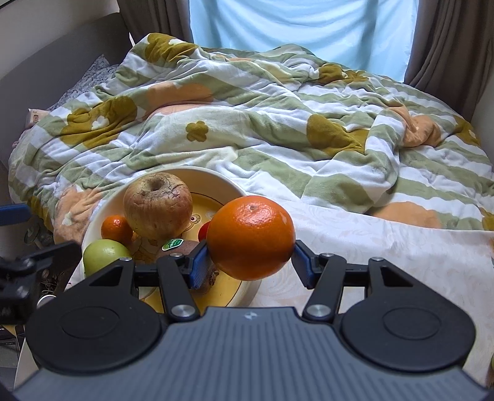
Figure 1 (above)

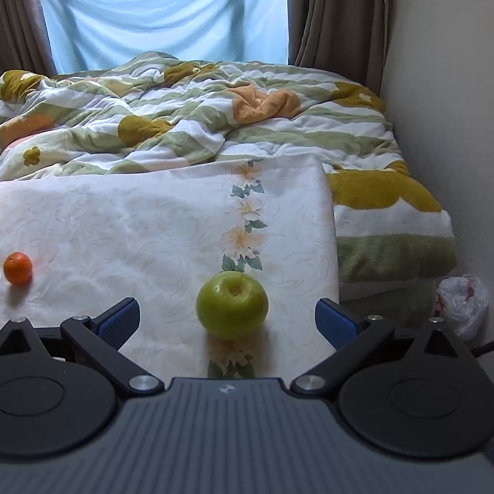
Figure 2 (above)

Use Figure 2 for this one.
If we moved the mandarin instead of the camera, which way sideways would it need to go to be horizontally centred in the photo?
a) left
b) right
b

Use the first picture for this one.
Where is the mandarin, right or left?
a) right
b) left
b

